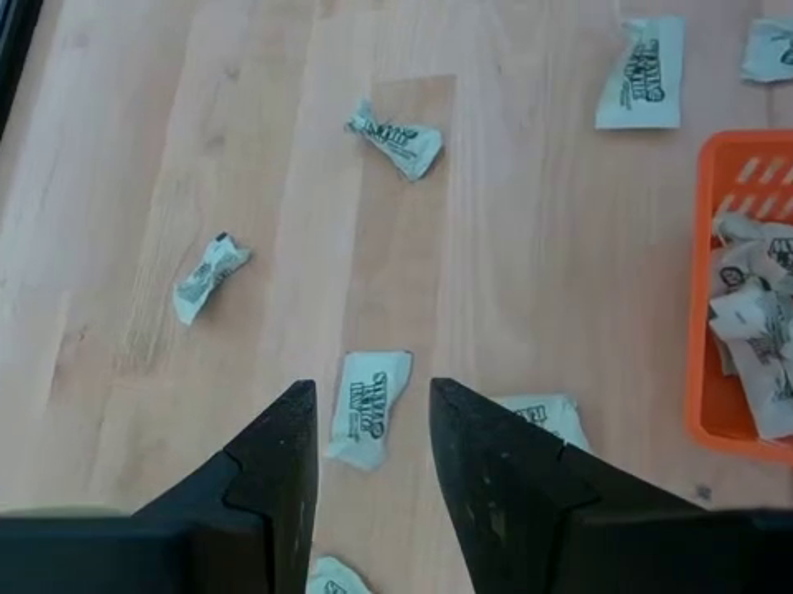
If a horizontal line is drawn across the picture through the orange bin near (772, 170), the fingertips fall below it.
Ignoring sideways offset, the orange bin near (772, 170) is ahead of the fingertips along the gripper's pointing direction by 107 millimetres.
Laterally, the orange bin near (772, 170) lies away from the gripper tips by 158 millimetres to the right.
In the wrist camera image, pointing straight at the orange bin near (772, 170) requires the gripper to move up.
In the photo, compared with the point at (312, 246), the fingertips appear lower.
